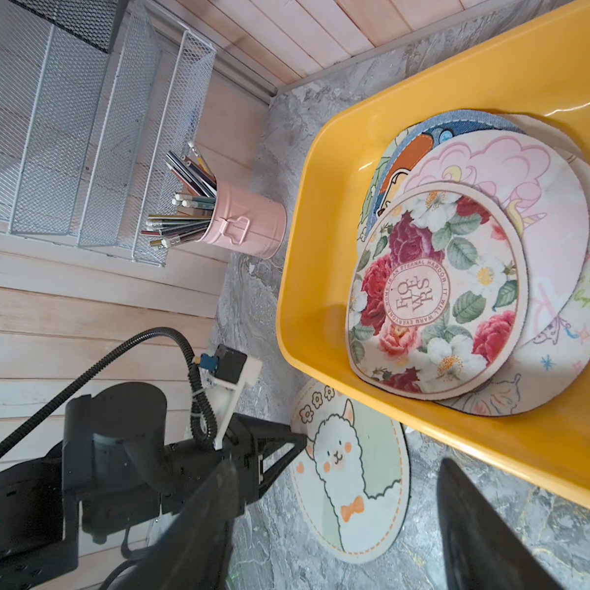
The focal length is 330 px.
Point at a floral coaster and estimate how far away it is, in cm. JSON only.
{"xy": [438, 300], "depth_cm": 27.6}
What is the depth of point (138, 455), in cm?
24.2
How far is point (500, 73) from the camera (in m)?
0.26
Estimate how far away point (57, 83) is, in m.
0.46
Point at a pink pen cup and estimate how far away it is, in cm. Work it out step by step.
Pixel: (248, 222)
Edge pixels: (238, 251), (255, 194)
Apparent size = sqrt((255 - 238)**2 + (251 - 194)**2) = 59 px
Physical size ~ 8.4 cm
Distance = focal length * physical size / apparent size = 330 * 8.4 / 59 = 47.0 cm
